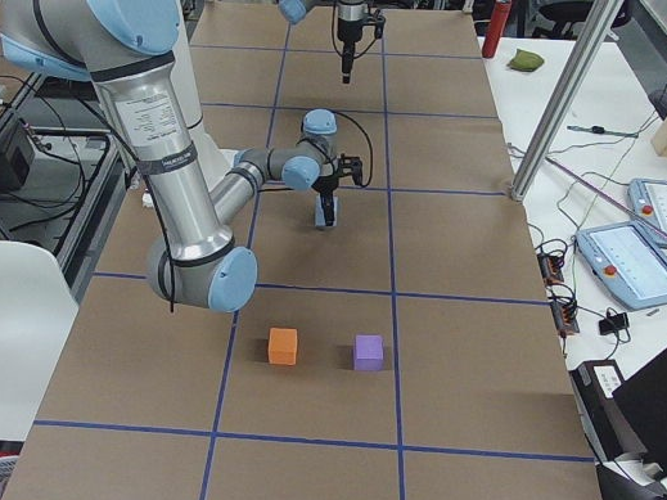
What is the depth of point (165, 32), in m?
0.605
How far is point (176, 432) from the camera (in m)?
1.019
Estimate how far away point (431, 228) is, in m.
1.366
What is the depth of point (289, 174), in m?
1.052
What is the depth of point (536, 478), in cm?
96.5
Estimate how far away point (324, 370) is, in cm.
110.4
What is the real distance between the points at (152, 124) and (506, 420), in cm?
90.8
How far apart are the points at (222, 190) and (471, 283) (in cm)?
68.6
